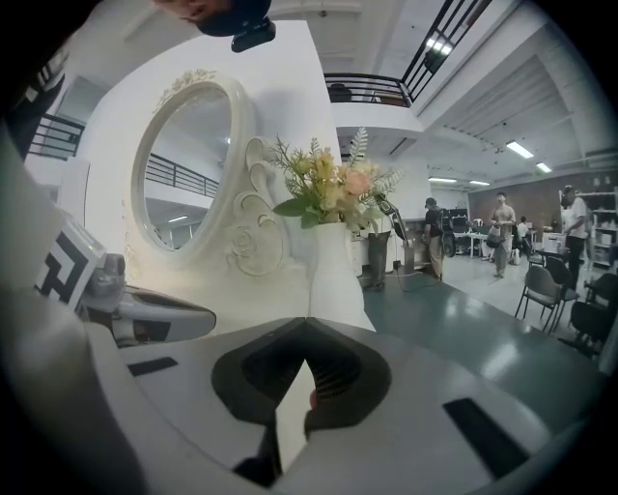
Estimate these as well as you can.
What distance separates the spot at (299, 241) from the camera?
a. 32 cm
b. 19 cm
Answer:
a
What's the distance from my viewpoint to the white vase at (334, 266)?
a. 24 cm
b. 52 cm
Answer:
a
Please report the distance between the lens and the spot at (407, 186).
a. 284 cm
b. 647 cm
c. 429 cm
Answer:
a
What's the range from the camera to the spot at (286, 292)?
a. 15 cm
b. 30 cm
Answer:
b
